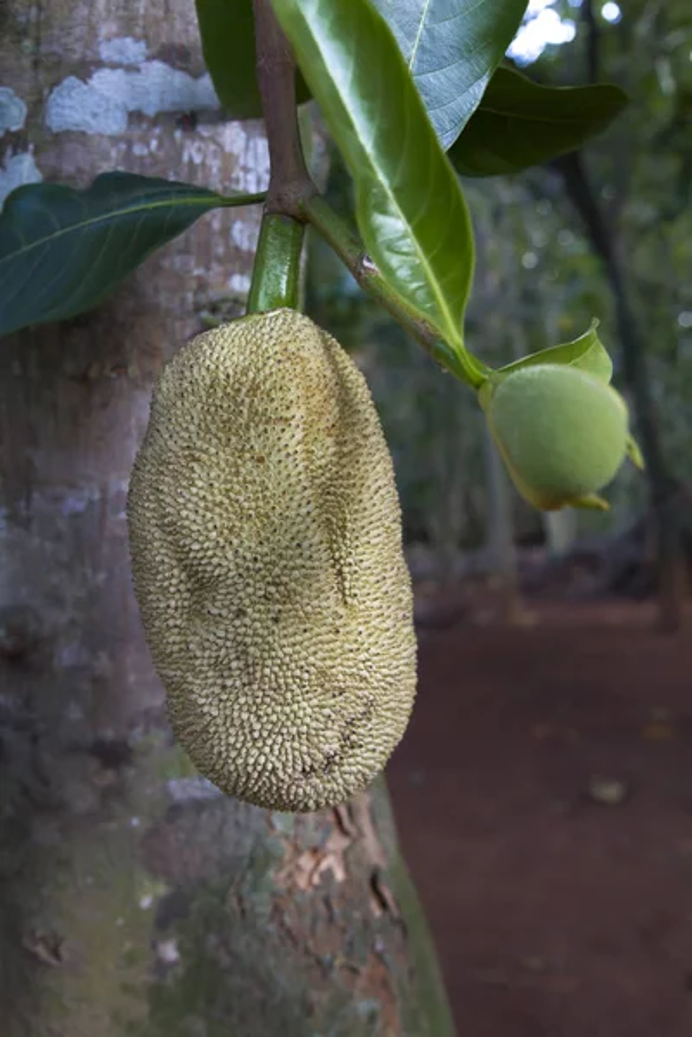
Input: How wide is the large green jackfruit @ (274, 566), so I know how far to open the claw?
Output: 3.9 inches
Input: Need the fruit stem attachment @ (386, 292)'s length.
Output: 3.5 inches
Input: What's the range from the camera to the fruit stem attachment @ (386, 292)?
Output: 21.6 inches
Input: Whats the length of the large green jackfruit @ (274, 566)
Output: 7.3 inches
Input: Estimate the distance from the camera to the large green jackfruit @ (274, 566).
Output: 23.5 inches
